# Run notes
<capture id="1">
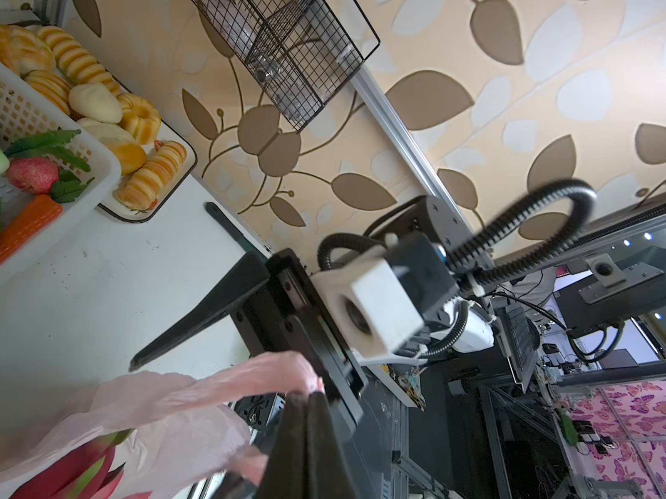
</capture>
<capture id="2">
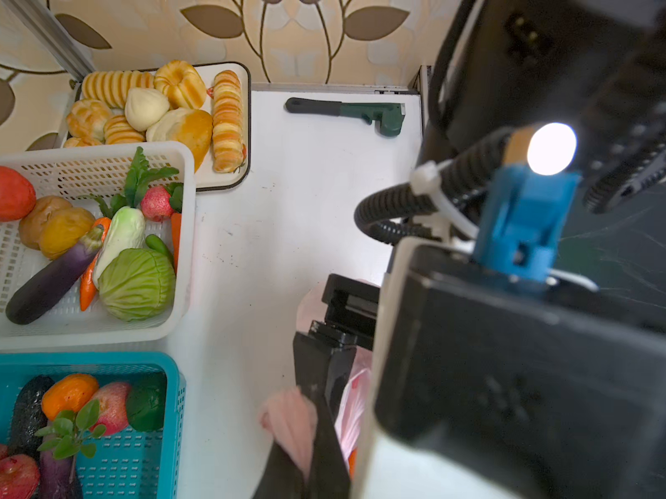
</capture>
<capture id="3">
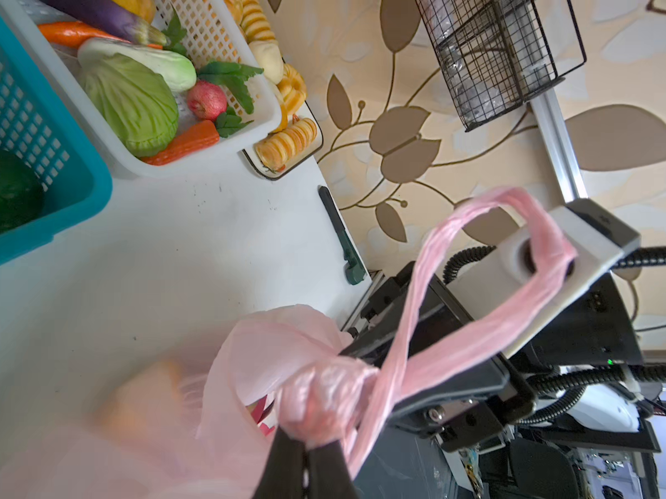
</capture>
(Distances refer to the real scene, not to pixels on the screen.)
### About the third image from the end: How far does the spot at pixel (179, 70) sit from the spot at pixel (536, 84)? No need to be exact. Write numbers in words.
six hundred sixty-four millimetres

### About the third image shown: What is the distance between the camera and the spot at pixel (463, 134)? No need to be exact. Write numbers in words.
five hundred seventy-one millimetres

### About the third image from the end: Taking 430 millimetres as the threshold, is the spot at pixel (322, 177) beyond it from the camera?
yes

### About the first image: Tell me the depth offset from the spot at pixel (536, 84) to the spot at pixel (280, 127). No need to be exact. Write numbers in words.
one hundred sixteen millimetres

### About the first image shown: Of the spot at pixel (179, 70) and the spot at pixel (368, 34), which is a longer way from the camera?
the spot at pixel (179, 70)

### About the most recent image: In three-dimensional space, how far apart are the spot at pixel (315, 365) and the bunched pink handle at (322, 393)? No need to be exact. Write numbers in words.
nine millimetres

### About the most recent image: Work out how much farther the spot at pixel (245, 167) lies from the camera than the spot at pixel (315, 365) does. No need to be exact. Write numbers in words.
three hundred eighty-eight millimetres

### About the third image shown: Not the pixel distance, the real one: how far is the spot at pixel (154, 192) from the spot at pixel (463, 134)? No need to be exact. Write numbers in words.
five hundred fifty-four millimetres

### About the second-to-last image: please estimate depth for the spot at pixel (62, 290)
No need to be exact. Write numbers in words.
three hundred eighty-six millimetres

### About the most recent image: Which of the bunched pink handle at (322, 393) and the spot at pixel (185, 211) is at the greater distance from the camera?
the spot at pixel (185, 211)

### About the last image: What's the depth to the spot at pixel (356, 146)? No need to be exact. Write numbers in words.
six hundred seventy-five millimetres

